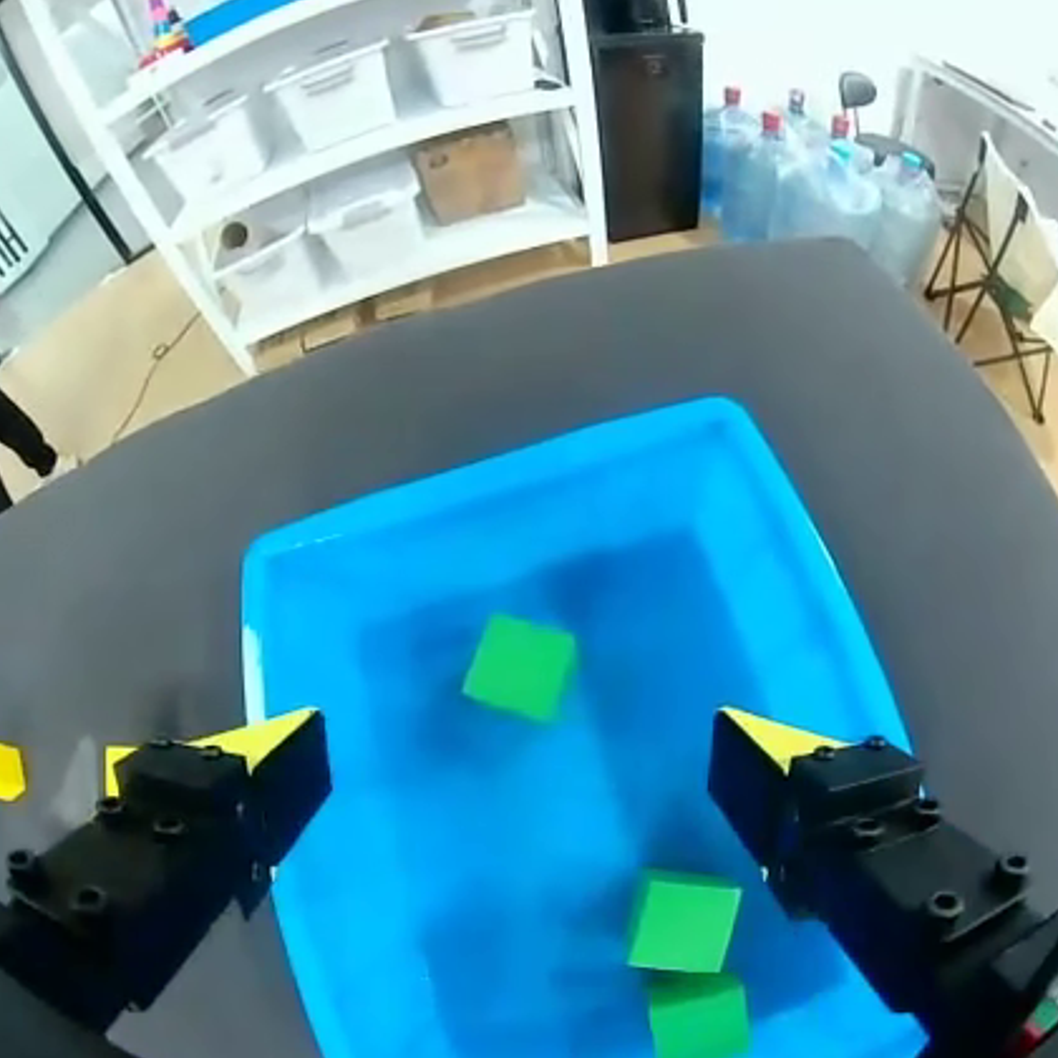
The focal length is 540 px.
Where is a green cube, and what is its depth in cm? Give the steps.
Position in the image: (525, 661)
Edge pixels: (477, 652), (567, 682)
Size in the image = √((567 - 477)² + (682 - 652)²) = 95 px
Physical size ≈ 3.1 cm
Depth = focal length × physical size / size in the image = 540 × 3.1 / 95 = 17.6 cm
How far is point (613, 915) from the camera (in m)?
0.15
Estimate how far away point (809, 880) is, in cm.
6.4
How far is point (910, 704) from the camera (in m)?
0.17
